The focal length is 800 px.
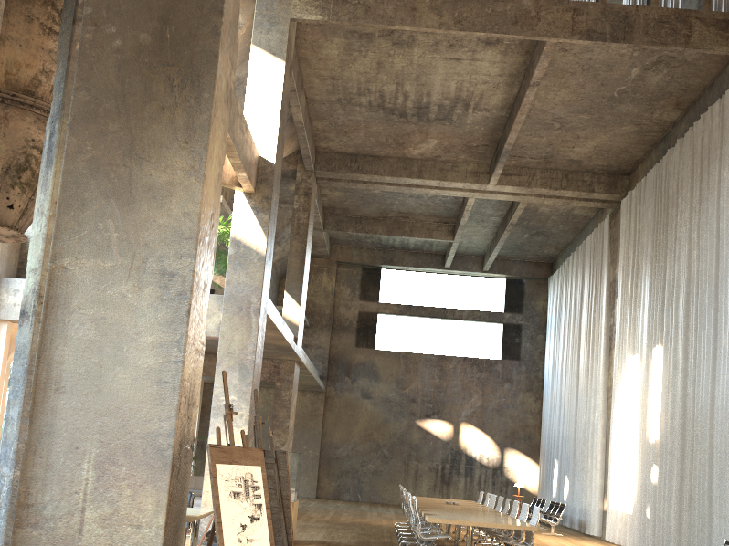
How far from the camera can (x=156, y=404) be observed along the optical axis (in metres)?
5.80

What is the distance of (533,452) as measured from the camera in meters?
28.7

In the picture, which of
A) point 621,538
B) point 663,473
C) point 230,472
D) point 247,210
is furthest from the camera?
point 621,538

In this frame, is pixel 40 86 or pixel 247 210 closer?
pixel 40 86

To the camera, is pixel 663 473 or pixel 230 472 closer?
pixel 230 472

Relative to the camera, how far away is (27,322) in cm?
712

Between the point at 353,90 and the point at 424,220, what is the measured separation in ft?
29.7

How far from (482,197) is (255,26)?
380 inches

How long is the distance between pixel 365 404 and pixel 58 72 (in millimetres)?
22616

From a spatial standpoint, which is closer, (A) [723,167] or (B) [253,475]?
(B) [253,475]

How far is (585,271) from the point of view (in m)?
24.1

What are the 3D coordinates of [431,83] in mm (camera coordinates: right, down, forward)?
(1395, -3894, 17149)

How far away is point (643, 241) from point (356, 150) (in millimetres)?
7452

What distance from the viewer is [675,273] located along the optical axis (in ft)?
53.4

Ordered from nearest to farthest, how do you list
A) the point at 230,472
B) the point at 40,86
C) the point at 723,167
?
1. the point at 230,472
2. the point at 40,86
3. the point at 723,167

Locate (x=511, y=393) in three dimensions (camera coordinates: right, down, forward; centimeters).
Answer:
(539, 445, 2916)

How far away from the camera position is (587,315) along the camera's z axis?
23.2 metres

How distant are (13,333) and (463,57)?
9.85 meters

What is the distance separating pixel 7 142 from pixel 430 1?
801 centimetres

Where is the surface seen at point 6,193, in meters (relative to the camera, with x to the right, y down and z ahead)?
(-3.81, -0.84, 8.75)

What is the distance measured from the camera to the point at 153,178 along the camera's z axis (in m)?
6.20

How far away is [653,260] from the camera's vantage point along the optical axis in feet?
58.2

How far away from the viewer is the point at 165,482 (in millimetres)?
5666
